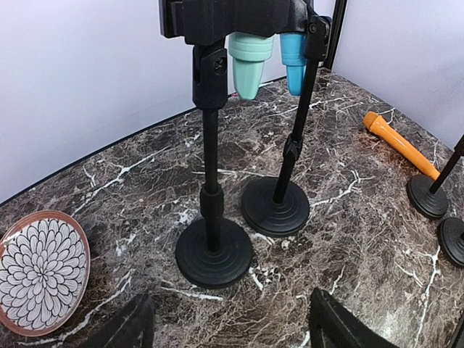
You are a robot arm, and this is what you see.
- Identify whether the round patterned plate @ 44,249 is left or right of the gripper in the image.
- Left.
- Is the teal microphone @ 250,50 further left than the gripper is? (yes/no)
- No.
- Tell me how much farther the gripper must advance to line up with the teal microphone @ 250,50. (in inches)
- 4.4 in.
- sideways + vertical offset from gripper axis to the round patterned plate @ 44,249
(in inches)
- Left 11.8 in and down 6.1 in.
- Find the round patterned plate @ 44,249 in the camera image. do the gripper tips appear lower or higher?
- Lower.
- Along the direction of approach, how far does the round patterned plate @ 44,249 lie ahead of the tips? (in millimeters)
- 178 mm.
